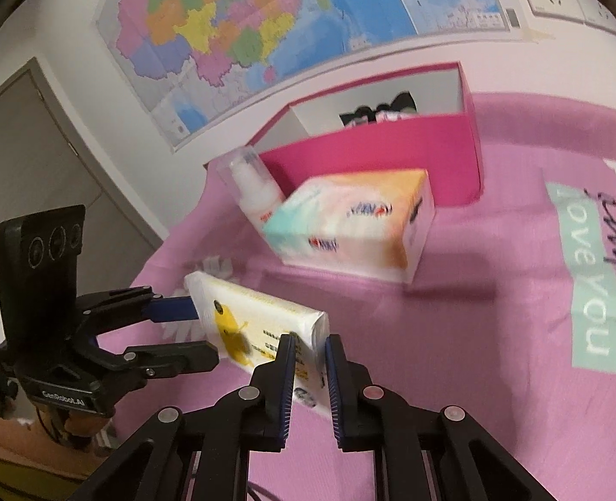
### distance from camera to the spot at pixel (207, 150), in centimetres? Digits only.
67.9

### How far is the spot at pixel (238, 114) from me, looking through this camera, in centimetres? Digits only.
52.5

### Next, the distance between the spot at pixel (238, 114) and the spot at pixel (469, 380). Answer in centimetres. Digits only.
60.9

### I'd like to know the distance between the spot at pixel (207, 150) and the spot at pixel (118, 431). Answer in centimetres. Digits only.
69.2

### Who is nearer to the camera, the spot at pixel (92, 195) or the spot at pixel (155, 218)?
spot at pixel (92, 195)

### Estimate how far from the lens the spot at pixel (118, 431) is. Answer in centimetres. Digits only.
19.5

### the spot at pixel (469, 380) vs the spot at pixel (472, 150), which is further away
spot at pixel (472, 150)

